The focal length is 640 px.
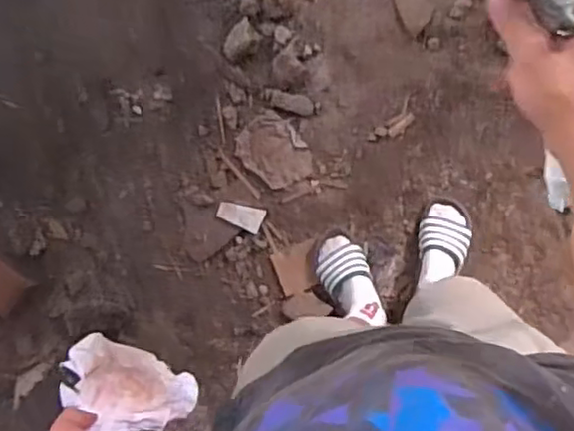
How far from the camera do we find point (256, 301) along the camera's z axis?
5.081 feet

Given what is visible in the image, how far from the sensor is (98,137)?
5.252 feet

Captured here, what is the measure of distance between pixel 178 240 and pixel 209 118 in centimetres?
30.0

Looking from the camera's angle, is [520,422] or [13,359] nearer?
[520,422]

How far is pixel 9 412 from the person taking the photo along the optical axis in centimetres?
165.0

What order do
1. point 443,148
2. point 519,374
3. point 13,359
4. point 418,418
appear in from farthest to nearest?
point 13,359, point 443,148, point 519,374, point 418,418

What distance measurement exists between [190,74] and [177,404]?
3.211 ft

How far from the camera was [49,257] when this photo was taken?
1.601m

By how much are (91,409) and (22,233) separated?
991mm

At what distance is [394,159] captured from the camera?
1495mm

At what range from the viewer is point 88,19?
1611 millimetres

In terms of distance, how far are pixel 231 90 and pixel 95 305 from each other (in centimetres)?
60.9

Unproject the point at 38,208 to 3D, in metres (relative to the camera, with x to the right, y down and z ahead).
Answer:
(-0.584, -0.011, 1.601)

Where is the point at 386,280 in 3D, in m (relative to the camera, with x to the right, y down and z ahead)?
(0.235, 0.155, 1.484)

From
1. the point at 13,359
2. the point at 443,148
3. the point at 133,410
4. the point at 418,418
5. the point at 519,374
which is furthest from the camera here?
the point at 13,359

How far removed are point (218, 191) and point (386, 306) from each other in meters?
0.481

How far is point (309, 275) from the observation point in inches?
60.28

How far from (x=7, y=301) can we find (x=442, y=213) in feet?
3.498

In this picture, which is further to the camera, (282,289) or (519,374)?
(282,289)

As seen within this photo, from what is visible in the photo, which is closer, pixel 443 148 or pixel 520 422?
pixel 520 422

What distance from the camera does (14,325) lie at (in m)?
1.632

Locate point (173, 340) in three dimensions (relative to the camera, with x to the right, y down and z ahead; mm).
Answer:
(-275, 312, 1595)

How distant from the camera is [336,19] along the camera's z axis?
4.945 ft
